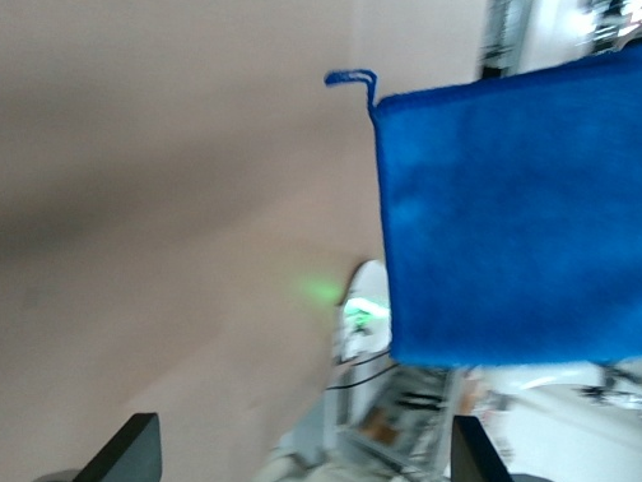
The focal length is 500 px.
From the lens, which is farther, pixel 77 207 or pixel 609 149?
pixel 77 207

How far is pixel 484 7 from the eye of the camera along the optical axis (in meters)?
1.339

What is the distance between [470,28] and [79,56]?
1.123 m

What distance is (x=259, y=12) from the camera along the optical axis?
602 mm

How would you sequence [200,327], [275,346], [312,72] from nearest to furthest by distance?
1. [200,327]
2. [312,72]
3. [275,346]

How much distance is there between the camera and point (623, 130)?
237 mm

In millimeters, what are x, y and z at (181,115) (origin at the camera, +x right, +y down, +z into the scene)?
(-150, -135, 539)

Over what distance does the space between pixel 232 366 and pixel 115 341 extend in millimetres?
233

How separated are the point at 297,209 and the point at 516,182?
0.551 m

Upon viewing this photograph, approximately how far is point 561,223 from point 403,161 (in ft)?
0.281

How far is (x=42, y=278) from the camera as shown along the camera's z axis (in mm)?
447

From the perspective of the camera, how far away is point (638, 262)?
9.12 inches

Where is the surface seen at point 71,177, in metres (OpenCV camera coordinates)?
(-0.223, -0.056, 0.448)

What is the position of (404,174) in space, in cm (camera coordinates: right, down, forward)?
(4.5, -3.6, 26.4)

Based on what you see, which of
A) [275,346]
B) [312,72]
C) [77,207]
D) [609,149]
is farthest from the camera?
[275,346]

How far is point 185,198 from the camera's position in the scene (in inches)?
22.48

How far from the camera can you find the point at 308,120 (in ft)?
2.459

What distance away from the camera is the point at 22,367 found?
448 mm

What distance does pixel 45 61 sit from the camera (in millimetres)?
406

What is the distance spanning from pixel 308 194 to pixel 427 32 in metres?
0.507

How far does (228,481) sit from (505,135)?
0.748 metres

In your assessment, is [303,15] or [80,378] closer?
[80,378]

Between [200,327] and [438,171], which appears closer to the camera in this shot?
[438,171]
